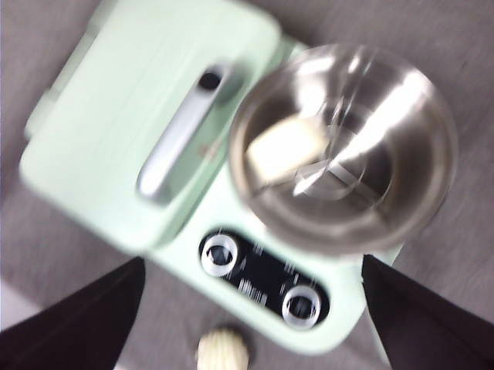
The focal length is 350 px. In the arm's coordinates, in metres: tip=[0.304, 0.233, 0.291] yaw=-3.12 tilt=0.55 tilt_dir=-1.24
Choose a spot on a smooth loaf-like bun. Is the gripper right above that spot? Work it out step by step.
Smooth loaf-like bun: at (285, 147)
Where the gripper would land: (292, 249)
Offset right in the picture ≈ 0.001 m
Offset up in the picture ≈ 0.077 m
Picture right, in the arm's axes = (cos(yaw), sin(yaw)) = (cos(-3.12), sin(-3.12)) = (-1.000, -0.022)
Picture up, in the arm's axes = (-sin(yaw), cos(yaw)) = (0.022, -1.000)
Move = offset right · picture right + offset up · picture up = 0.001 · (-1.000, -0.022) + 0.077 · (0.022, -1.000) = (0.001, -0.077) m
Goal = tip + move = (0.304, 0.233) + (0.001, -0.077) = (0.305, 0.156) m
Distance to move = √(0.001² + (-0.077)²) = 0.077 m
Lined up (within 0.02 m)? 0.077 ≥ 0.02, so no
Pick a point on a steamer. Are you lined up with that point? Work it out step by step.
Steamer: at (401, 193)
Where the gripper would land: (292, 249)
Offset right in the picture ≈ 0.082 m
Offset up in the picture ≈ 0.043 m
Picture right, in the arm's axes = (cos(yaw), sin(yaw)) = (cos(-3.12), sin(-3.12)) = (-1.000, -0.022)
Picture up, in the arm's axes = (-sin(yaw), cos(yaw)) = (0.022, -1.000)
Move = offset right · picture right + offset up · picture up = 0.082 · (-1.000, -0.022) + 0.043 · (0.022, -1.000) = (-0.081, -0.045) m
Goal = tip + move = (0.304, 0.233) + (-0.081, -0.045) = (0.223, 0.188) m
Distance to move = √((-0.081)² + (-0.045)²) = 0.093 m
Lined up (within 0.02 m)? 0.093 ≥ 0.02, so no
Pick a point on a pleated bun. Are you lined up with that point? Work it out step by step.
Pleated bun: at (222, 351)
Where the gripper would land: (292, 249)
Offset right in the picture ≈ -0.073 m
Offset up in the picture ≈ -0.101 m
Picture right, in the arm's axes = (cos(yaw), sin(yaw)) = (cos(-3.12), sin(-3.12)) = (-1.000, -0.022)
Picture up, in the arm's axes = (-sin(yaw), cos(yaw)) = (0.022, -1.000)
Move = offset right · picture right + offset up · picture up = -0.073 · (-1.000, -0.022) + (-0.101) · (0.022, -1.000) = (0.071, 0.103) m
Goal = tip + move = (0.304, 0.233) + (0.071, 0.103) = (0.375, 0.336) m
Distance to move = √(0.071² + 0.103²) = 0.125 m
Lined up (within 0.02 m)? 0.125 ≥ 0.02, so no
